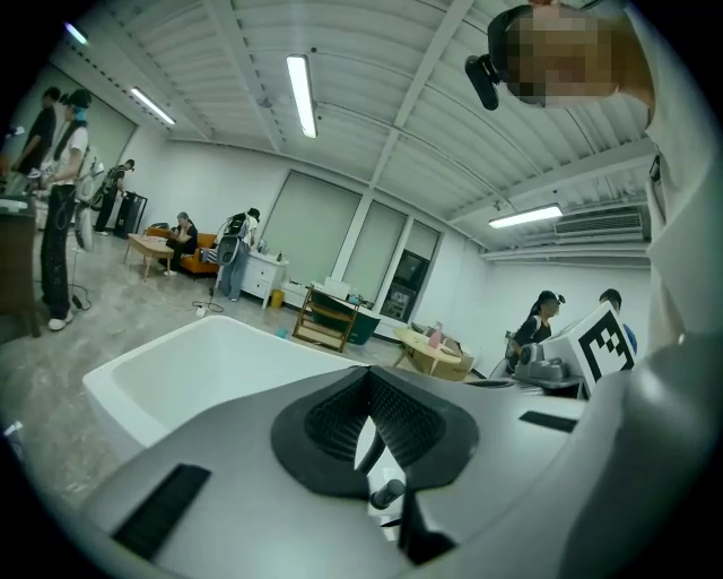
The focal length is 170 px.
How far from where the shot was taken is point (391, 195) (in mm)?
3158

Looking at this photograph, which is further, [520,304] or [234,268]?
[520,304]

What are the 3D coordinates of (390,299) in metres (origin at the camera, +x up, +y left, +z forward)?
(-0.254, -0.546, 3.428)

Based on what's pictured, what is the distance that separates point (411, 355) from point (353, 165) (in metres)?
3.529

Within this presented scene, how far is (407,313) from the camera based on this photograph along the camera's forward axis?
11.576 feet

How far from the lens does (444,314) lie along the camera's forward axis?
348.1 cm

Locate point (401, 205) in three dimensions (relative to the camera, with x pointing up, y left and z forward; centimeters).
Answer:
(164.7, -77.0, 321.1)

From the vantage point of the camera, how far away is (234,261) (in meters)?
2.156

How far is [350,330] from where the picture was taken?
2.518 meters

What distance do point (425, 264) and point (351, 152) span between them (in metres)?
2.525

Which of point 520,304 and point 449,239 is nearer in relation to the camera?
point 520,304

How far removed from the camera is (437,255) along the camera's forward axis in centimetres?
334.1

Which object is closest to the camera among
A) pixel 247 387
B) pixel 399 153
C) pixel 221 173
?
pixel 247 387

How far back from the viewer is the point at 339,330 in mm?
2432

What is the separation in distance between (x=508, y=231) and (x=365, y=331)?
316.8 cm

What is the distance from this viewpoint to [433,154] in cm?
179.5

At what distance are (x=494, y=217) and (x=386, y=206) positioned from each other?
2.001 meters
